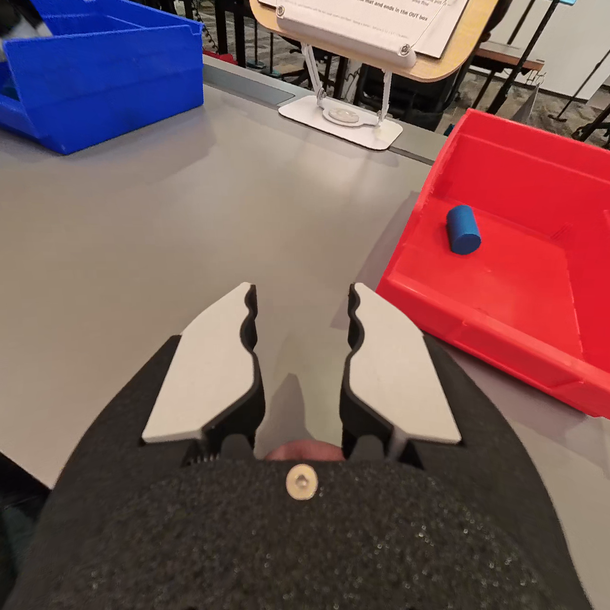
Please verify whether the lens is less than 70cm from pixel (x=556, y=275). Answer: yes
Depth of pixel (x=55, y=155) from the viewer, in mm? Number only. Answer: 311
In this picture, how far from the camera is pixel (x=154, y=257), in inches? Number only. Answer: 9.4
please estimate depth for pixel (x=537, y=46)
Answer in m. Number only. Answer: 3.951
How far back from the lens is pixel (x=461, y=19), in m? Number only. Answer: 0.323
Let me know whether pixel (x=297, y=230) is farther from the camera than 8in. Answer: yes
